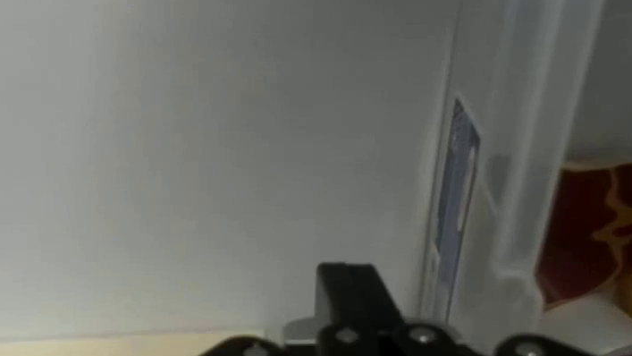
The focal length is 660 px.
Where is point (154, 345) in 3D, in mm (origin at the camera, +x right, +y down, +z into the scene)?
(-66, 68, 257)

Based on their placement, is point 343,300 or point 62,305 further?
point 62,305

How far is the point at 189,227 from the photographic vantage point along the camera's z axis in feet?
0.80

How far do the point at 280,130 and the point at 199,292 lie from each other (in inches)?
2.94

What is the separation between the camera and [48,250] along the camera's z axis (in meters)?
0.24

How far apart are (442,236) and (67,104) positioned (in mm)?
143

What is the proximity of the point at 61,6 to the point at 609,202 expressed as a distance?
0.20 m

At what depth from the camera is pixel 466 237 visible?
23.9cm

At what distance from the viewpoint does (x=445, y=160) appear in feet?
0.79

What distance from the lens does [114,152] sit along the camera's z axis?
0.747ft

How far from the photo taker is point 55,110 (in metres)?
0.22

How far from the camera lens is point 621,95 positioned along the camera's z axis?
0.796ft

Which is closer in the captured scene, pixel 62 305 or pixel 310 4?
pixel 310 4

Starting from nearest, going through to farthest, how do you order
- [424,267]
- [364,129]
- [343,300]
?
[343,300]
[364,129]
[424,267]

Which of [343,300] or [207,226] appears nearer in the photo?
[343,300]

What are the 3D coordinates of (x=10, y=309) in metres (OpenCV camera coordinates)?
(-0.123, 0.053, 0.249)

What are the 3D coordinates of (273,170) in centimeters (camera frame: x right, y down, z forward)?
(-1.6, -0.3, 23.8)

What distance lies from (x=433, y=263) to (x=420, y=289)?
0.63 inches

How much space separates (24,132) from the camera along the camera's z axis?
220 mm

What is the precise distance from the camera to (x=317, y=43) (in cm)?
22.2

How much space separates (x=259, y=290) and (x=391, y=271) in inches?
2.06

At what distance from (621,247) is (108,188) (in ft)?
0.62

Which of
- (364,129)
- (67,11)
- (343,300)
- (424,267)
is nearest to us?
(343,300)
